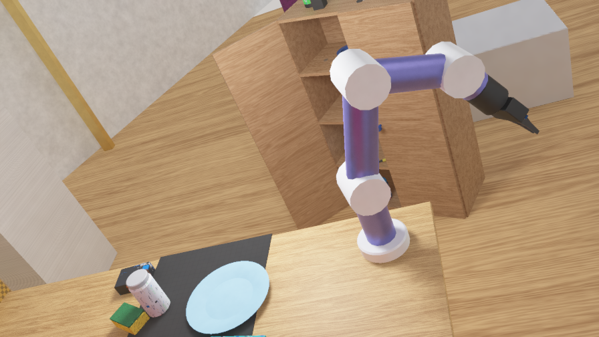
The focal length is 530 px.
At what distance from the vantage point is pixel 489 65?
8.315 feet

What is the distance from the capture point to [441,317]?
1096 millimetres

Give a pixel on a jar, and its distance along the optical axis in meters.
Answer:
(148, 293), 1.357 meters

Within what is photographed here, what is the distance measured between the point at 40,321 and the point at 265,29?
126.5 centimetres

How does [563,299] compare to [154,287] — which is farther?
[563,299]

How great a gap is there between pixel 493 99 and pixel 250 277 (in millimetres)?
738

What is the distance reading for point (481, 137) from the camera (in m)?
2.610

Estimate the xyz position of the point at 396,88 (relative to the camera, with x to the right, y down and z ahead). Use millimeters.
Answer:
(200, -164, 1091)

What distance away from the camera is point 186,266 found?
1.533 m

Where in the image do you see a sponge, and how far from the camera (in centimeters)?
(130,318), 138.3 centimeters

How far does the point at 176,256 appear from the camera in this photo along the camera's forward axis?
62.58 inches

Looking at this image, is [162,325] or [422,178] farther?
[422,178]

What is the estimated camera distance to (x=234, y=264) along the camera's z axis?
144.0 cm

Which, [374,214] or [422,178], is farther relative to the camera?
[422,178]

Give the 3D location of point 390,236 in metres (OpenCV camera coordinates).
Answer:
(0.216, 0.162, 1.264)

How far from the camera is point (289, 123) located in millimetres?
2241

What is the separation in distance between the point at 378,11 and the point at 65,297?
1.357m

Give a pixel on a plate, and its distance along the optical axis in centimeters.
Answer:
(227, 297), 136.4 centimeters

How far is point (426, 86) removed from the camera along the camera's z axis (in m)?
1.121

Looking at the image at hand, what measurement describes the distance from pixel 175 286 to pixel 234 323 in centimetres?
28.8
